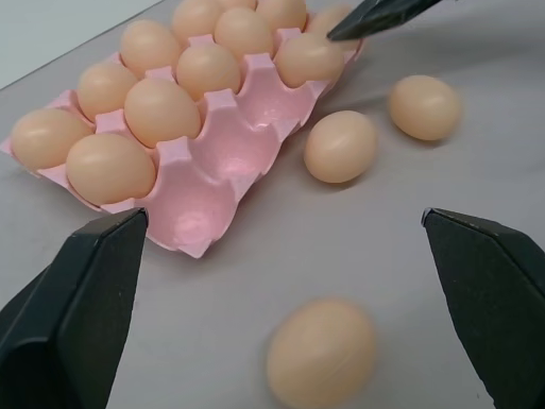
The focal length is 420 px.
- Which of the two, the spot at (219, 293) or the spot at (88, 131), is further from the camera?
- the spot at (88, 131)
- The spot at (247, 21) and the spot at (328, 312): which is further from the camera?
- the spot at (247, 21)
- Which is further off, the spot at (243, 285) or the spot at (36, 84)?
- the spot at (36, 84)
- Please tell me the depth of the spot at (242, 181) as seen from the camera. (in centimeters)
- approx. 20.5 centimeters
